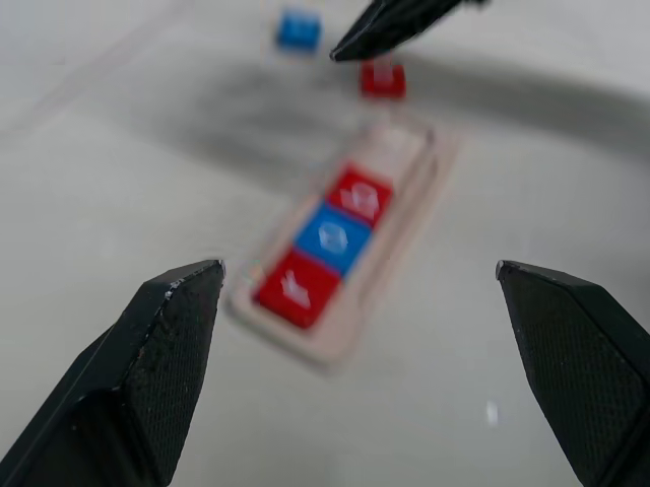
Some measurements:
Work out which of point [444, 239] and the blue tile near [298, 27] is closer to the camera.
Point [444, 239].
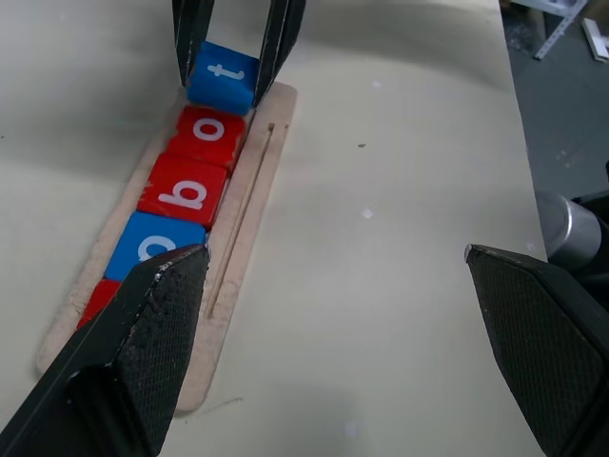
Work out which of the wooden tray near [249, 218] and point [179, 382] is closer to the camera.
Point [179, 382].
